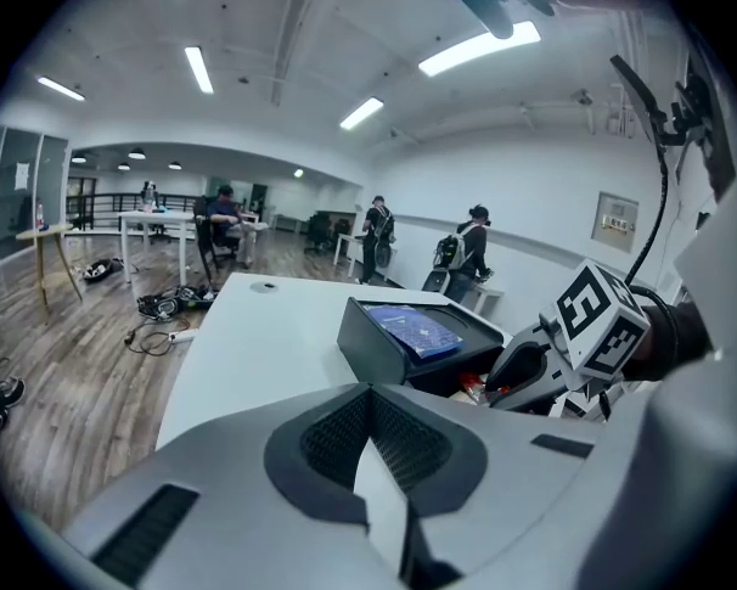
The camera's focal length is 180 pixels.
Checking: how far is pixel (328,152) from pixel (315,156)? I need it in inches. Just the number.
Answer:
12.8
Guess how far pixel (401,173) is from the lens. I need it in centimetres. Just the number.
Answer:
337.8
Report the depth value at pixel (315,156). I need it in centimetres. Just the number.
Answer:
344.1
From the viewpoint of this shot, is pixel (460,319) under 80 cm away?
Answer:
Yes.
